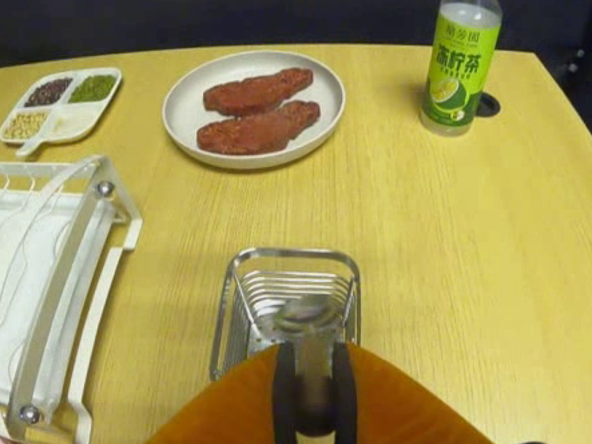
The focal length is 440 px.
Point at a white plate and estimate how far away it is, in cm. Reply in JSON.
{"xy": [262, 60], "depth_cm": 51.8}
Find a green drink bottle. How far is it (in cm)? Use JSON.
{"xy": [471, 14], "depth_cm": 34.9}
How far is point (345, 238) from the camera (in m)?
0.362
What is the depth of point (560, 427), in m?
0.231
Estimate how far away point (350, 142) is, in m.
0.446
